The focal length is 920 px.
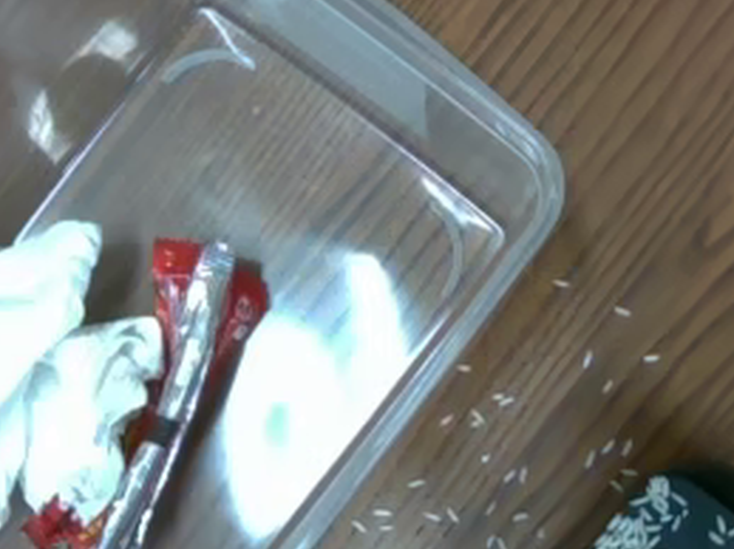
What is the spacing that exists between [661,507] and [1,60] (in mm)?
278

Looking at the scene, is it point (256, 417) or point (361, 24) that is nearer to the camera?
point (361, 24)

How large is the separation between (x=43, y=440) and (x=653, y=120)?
9.95 inches

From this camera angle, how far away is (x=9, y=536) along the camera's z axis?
1.192ft

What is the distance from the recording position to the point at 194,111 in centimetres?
37.5

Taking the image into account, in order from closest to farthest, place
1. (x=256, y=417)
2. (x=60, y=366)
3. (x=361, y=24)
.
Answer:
1. (x=361, y=24)
2. (x=60, y=366)
3. (x=256, y=417)

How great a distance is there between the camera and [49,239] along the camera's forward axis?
13.15 inches

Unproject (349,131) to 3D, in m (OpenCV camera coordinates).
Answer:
(-0.006, -0.056, 0.366)

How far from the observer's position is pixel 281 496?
353 mm

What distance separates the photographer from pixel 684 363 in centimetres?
33.9

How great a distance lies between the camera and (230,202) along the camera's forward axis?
0.369 m

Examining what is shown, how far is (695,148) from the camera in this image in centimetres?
34.8

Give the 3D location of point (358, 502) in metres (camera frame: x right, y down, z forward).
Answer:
(-0.003, 0.088, 0.349)

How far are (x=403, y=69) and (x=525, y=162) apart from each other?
5.2 cm

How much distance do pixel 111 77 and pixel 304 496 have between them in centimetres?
18.1

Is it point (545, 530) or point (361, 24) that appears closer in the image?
point (361, 24)

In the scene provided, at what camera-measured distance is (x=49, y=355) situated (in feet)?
1.094
